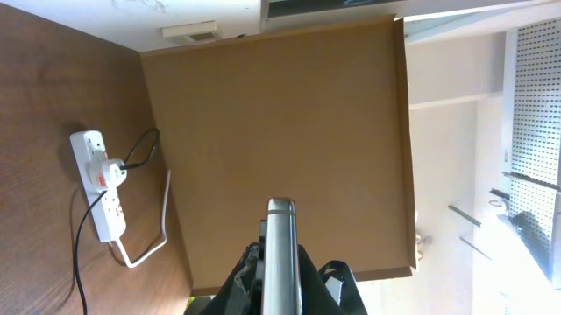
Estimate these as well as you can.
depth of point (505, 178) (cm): 225
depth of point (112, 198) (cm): 54
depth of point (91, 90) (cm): 57
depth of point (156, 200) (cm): 80
